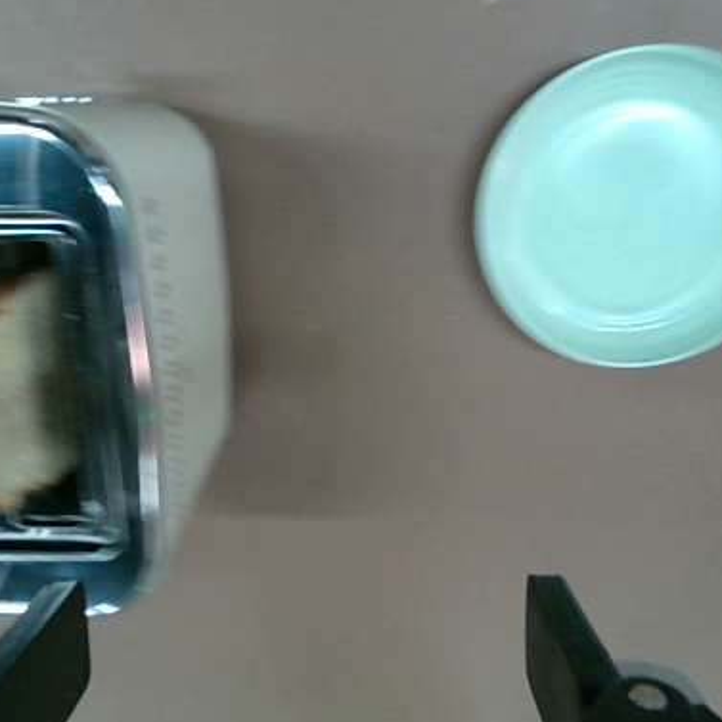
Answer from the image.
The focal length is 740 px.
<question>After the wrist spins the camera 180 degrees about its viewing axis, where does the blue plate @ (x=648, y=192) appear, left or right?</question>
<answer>left</answer>
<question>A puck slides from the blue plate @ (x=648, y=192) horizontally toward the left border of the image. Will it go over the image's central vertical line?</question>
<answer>yes</answer>
